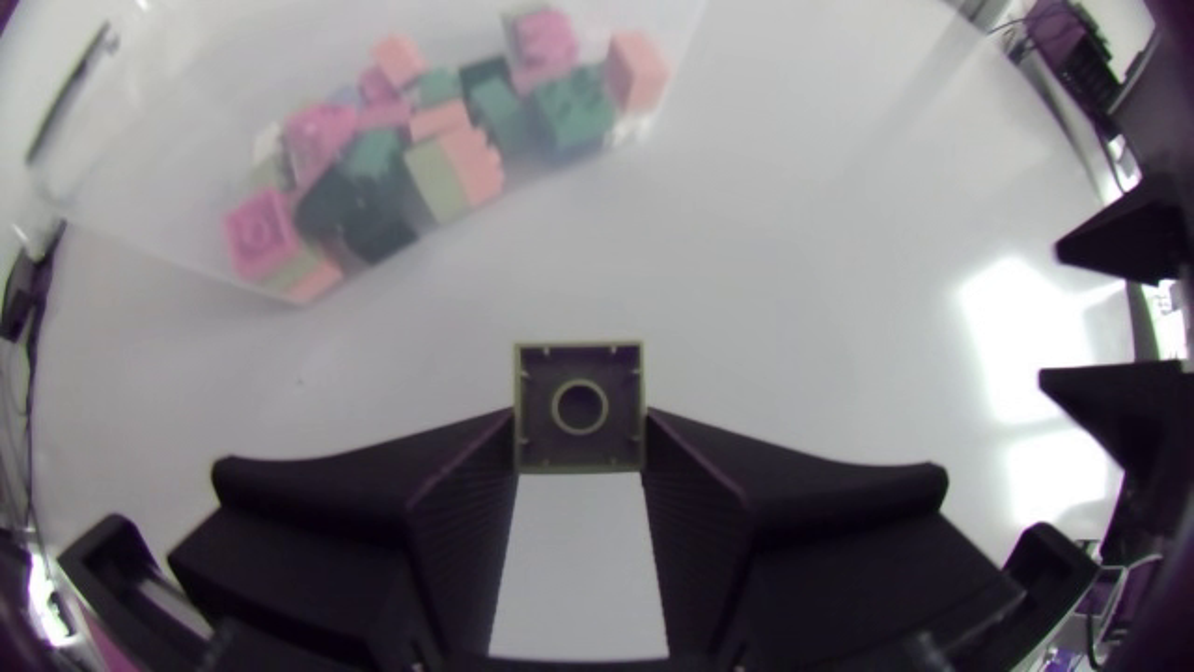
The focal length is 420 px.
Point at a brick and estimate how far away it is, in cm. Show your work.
Location: (581, 376)
Edge pixels: (513, 407), (644, 407)
Span in the image = 644 − 513 = 131 px
True span ≈ 3.1 cm
Depth = focal length × true span ÷ span in the image = 420 × 3.1 ÷ 131 = 9.9 cm
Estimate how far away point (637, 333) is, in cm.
19.8
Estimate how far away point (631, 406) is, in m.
0.10
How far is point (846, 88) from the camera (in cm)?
25.9
